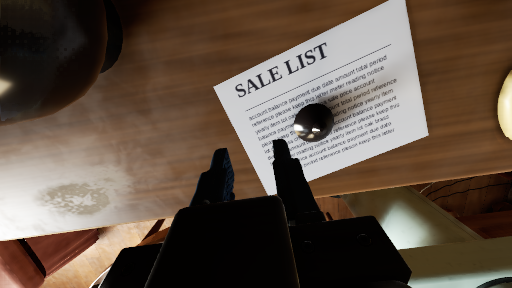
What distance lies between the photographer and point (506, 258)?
445mm

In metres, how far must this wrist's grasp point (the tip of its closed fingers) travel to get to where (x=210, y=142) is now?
0.09

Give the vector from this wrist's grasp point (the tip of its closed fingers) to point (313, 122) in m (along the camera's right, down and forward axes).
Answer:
(0.063, -0.034, 0.043)

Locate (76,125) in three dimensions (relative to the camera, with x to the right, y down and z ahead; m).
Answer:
(-0.206, -0.021, 0.223)

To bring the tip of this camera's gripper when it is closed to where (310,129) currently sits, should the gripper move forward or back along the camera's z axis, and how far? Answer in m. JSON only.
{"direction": "forward", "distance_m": 0.047}

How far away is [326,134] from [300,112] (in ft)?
0.13

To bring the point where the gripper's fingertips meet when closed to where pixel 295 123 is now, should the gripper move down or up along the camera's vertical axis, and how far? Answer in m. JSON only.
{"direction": "up", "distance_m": 0.034}

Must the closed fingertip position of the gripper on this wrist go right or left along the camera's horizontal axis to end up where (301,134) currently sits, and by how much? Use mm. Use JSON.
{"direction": "right", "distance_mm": 53}

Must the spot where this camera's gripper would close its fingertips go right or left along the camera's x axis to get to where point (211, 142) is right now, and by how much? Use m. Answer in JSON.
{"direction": "left", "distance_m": 0.050}

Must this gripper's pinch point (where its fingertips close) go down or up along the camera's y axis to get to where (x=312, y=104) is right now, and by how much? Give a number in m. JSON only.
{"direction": "up", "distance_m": 0.054}

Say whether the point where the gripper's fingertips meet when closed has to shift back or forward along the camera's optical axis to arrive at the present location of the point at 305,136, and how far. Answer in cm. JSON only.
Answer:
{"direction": "forward", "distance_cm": 5.5}

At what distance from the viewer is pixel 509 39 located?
7.52 inches

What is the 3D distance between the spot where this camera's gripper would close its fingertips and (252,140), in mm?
70

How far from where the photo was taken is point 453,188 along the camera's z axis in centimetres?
134.7

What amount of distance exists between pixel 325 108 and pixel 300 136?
1.56 inches

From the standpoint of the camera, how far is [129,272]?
6.5cm

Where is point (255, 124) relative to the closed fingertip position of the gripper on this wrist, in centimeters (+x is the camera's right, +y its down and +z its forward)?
(0.2, -3.4, 6.2)

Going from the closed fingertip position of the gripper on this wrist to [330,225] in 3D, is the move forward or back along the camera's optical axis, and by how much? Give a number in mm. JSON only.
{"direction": "back", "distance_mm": 90}

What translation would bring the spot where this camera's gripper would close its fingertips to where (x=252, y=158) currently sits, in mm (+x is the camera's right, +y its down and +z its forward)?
(-1, 6, 76)

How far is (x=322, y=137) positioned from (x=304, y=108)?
0.04 meters
